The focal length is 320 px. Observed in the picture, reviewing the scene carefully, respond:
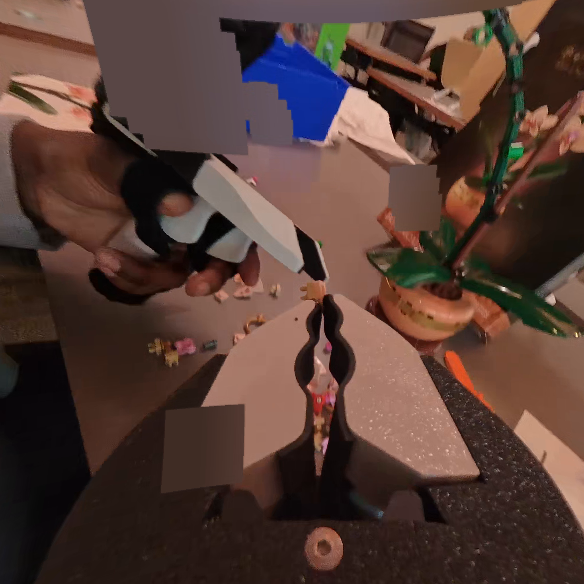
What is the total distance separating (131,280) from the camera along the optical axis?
0.198 metres

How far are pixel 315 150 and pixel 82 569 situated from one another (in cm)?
64.8

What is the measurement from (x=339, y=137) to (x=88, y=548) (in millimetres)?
715

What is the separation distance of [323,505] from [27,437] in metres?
0.249

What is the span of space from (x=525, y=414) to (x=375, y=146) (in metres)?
0.646

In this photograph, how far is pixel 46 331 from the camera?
1.003m

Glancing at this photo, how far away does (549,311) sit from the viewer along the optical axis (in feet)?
0.644

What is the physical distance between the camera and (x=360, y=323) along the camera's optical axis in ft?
0.346

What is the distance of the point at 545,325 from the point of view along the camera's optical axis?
0.616ft

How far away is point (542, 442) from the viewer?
22.4cm

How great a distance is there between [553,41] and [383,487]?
455 mm

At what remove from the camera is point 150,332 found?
0.779 feet

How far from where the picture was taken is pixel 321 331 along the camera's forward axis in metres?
0.271

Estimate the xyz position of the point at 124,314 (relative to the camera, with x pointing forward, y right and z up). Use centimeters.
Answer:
(24.3, -11.8, -1.8)

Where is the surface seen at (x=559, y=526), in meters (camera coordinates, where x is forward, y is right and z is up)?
(0.047, 0.047, -0.041)

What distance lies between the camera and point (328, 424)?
0.212m

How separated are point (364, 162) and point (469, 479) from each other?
2.240ft

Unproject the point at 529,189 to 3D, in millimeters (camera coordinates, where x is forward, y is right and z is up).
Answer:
(296, 229, 97)
